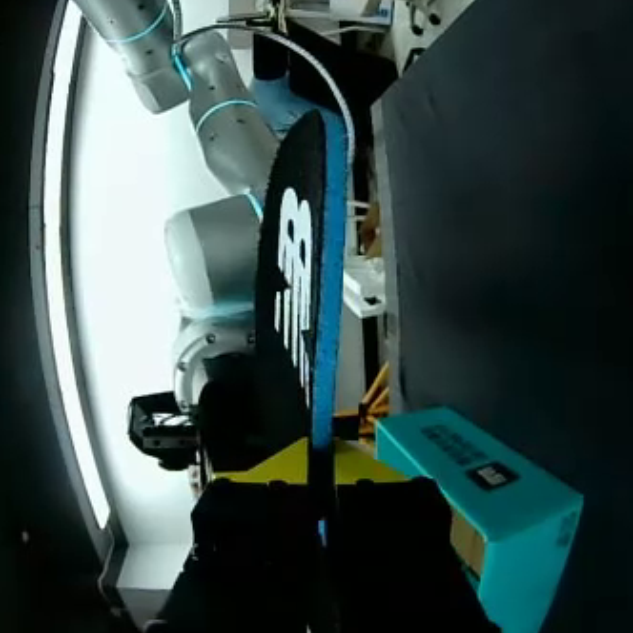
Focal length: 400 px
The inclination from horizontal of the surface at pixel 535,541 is 89°.
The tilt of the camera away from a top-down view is 79°.
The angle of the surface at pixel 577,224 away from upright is 90°.
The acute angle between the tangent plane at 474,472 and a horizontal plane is 89°.
